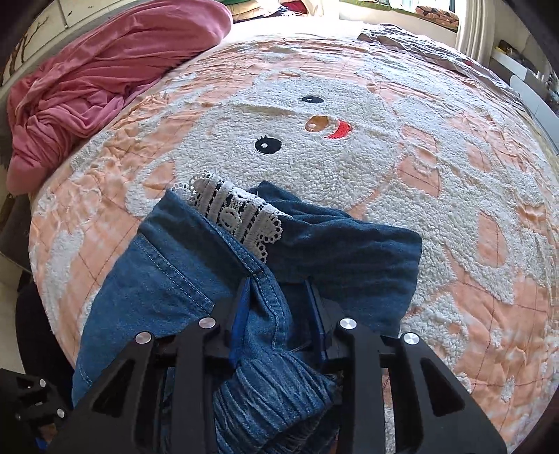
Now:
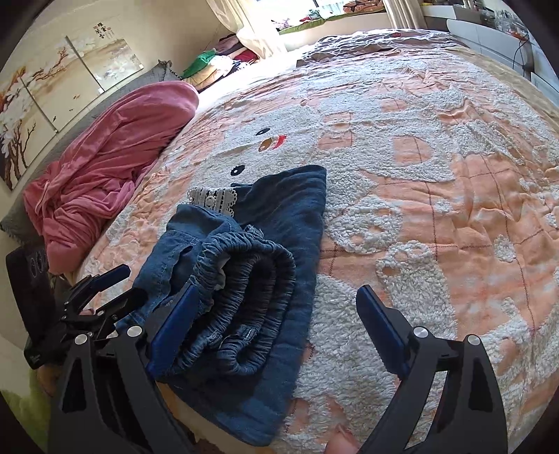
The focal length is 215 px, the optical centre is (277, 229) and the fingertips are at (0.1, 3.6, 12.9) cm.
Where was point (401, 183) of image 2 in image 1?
[475, 288]
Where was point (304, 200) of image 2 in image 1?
[392, 300]
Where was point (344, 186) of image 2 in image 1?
[425, 265]
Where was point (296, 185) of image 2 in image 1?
[386, 265]
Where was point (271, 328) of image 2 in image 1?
out of view
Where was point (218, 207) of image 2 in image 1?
[241, 233]
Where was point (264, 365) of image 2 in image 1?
out of view
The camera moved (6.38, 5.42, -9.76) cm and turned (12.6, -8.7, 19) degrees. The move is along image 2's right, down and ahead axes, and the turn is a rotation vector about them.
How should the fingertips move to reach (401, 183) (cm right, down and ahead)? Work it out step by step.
Match in image 1: (475, 288)
Lens distortion: too large to triangulate
Estimated depth ~ 17.2 cm
Right of the camera ~ 11.4 cm
Down from the camera ~ -4.3 cm
Offset = (right, down, depth) - fingertips = (11.4, -4.3, 17.2) - (0.1, 3.6, 12.9) = (11.3, -7.9, 4.3) cm
Would the fingertips close on that exact spot? no
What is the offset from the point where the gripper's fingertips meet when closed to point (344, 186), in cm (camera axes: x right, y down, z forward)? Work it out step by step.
Match in image 1: (425, 265)
Lens distortion: too large to triangulate
Estimated depth ~ 20.0 cm
Right of the camera ~ 6.5 cm
Down from the camera ~ -4.2 cm
Offset = (right, down, depth) - fingertips = (6.5, -4.2, 20.0) - (0.1, 3.6, 12.9) = (6.4, -7.8, 7.1) cm
Would the fingertips close on that exact spot? no
